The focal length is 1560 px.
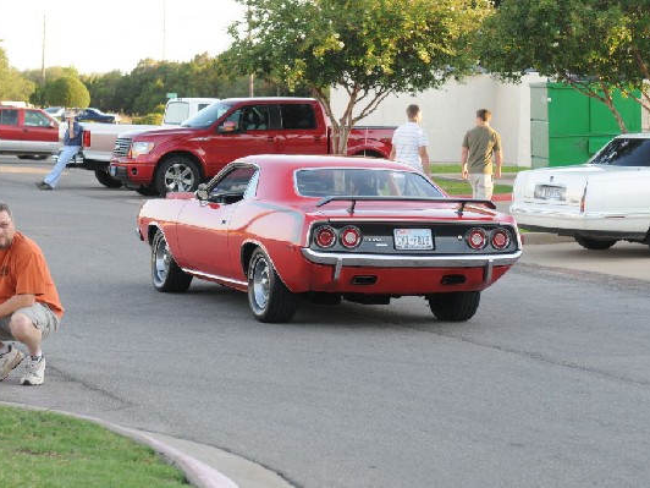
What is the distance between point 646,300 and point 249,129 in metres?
16.8

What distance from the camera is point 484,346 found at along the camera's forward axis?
39.0 feet

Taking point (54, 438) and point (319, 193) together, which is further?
point (319, 193)

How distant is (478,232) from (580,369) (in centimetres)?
219

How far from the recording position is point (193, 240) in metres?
14.3

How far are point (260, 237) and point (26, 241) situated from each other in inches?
129

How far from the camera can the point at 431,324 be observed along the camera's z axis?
13.2 meters

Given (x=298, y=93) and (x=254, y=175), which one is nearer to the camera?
(x=254, y=175)

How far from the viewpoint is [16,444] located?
25.0 ft

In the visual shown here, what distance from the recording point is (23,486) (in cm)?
654

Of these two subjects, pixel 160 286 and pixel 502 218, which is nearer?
pixel 502 218

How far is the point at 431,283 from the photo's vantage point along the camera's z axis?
493 inches

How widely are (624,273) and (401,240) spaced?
6.08 meters

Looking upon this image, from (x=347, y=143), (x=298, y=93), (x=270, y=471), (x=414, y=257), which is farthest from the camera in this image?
(x=298, y=93)

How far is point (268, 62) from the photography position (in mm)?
33982

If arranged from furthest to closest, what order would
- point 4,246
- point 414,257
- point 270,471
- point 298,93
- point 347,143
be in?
point 298,93, point 347,143, point 414,257, point 4,246, point 270,471

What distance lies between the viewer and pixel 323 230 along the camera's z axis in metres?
12.2

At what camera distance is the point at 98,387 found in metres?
9.87

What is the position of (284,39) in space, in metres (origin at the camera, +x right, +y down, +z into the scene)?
(-0.88, -4.40, 33.57)

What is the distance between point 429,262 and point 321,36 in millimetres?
21054

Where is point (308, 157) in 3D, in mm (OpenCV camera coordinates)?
(-148, -777, 13932)

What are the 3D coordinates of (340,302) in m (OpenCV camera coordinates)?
(0.14, 0.54, 14.34)

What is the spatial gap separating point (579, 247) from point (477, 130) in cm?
245
